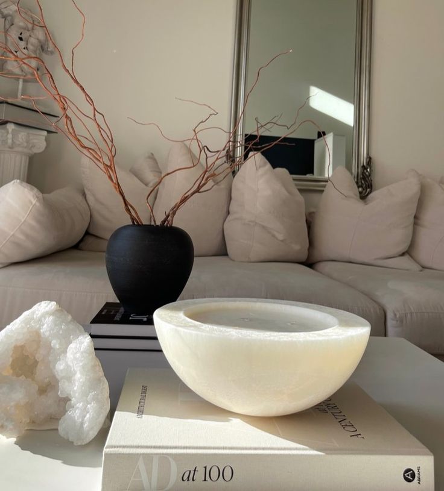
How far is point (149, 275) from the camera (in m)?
0.95
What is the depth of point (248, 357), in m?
0.45
